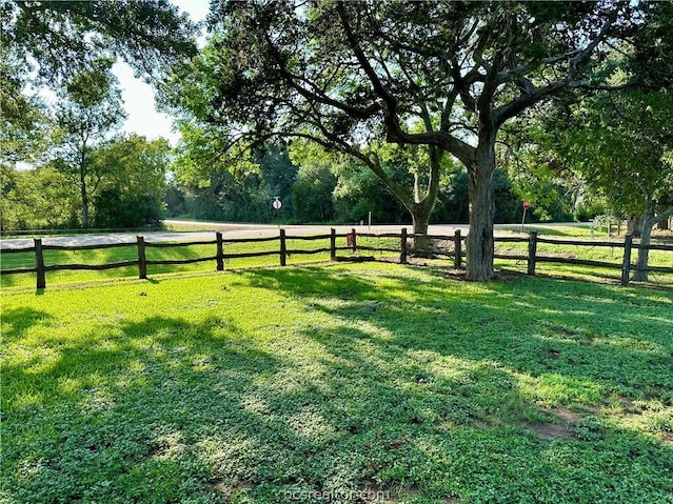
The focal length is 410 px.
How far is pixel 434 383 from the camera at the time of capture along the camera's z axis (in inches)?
141

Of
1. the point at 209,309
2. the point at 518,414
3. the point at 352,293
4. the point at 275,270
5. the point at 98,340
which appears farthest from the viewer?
the point at 275,270

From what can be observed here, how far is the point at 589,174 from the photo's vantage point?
8.72 metres

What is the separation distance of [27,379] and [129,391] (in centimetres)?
106

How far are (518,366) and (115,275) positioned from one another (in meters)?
11.8

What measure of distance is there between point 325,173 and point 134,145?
52.7ft

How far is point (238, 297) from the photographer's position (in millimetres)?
7028

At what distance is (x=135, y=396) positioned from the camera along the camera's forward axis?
11.1 feet

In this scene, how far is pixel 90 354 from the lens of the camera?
170 inches

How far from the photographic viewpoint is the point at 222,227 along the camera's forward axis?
3059 centimetres

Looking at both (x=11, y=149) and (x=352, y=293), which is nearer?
(x=352, y=293)

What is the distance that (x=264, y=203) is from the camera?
4242cm

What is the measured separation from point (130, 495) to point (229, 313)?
3.83m

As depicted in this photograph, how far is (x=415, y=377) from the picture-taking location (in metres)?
3.73

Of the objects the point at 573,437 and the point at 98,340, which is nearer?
the point at 573,437

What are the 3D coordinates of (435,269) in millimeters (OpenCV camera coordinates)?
(2501, 452, 10364)

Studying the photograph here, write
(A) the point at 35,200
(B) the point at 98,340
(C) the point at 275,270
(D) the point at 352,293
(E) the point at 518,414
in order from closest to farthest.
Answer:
(E) the point at 518,414 < (B) the point at 98,340 < (D) the point at 352,293 < (C) the point at 275,270 < (A) the point at 35,200

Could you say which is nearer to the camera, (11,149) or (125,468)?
(125,468)

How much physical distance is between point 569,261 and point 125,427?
770 centimetres

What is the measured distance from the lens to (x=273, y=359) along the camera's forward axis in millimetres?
4171

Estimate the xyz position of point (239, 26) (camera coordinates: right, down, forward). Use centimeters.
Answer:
(-182, -424, 772)

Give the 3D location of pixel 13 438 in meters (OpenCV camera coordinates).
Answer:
(-2.18, 1.26, 2.77)

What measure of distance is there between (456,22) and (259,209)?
126 feet
